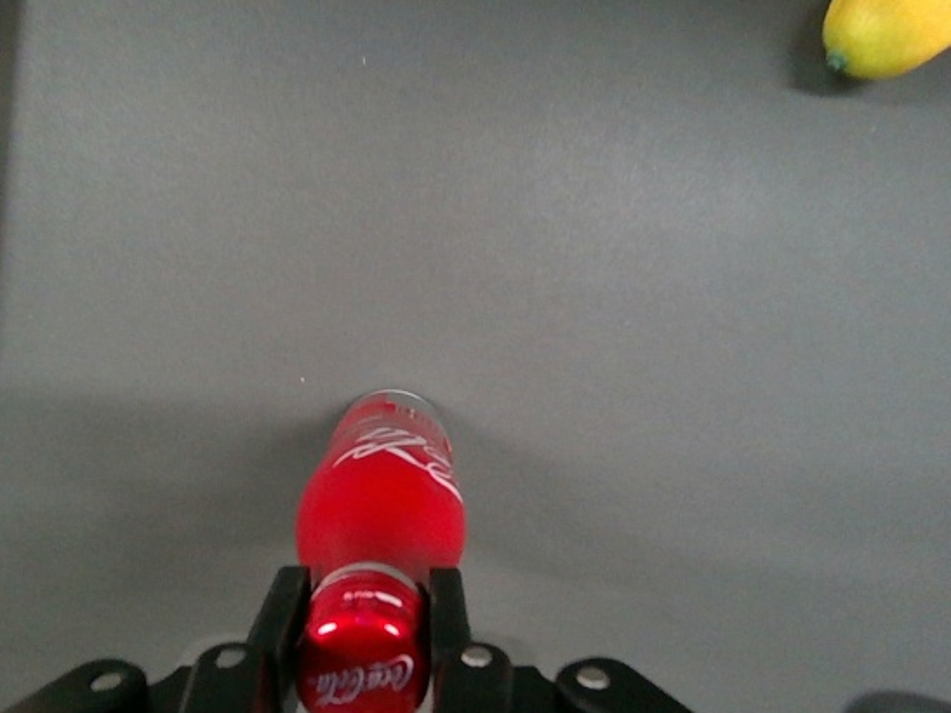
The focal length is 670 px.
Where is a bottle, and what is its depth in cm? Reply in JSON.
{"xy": [381, 508], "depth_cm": 17.7}
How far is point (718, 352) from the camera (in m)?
0.315
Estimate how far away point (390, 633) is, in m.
0.128
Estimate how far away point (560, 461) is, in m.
0.319
